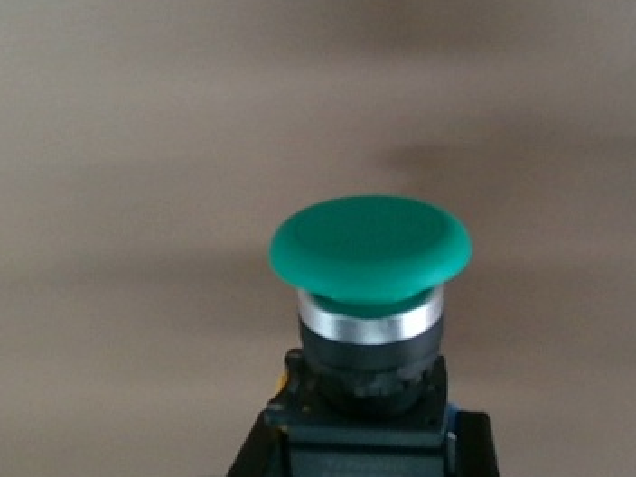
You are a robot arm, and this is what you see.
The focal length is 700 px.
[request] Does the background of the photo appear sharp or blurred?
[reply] The background appears blurred.
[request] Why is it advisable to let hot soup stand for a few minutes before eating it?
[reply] Letting it cool helps to prevent burning one's mouth.
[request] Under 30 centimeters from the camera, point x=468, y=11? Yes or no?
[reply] yes
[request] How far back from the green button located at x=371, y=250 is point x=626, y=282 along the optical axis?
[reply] 7.9 centimeters
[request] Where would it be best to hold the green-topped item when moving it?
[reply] By its black base
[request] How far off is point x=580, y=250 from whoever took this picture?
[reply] 21.1 centimeters
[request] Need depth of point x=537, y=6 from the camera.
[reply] 18.5 centimeters
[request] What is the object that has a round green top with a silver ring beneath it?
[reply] A push button
